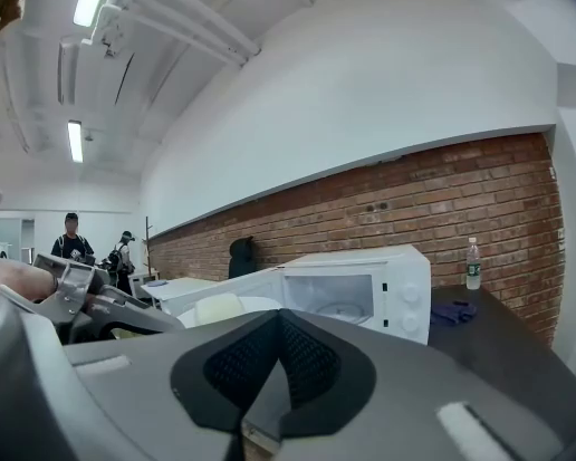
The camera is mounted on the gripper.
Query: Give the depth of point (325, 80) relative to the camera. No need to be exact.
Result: 824 mm
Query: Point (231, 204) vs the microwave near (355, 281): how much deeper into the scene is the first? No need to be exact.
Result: 651 mm
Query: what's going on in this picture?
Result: a dark gripper is in front of a white microwave on a table, with a brick and white wall behind it and a couple of people off to the left.
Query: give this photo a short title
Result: gripper near a white microwave
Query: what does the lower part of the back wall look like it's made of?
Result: reddish-brown brick
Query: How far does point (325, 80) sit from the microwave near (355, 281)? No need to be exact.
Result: 1153 mm
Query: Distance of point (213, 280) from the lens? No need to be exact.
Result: 1722 mm
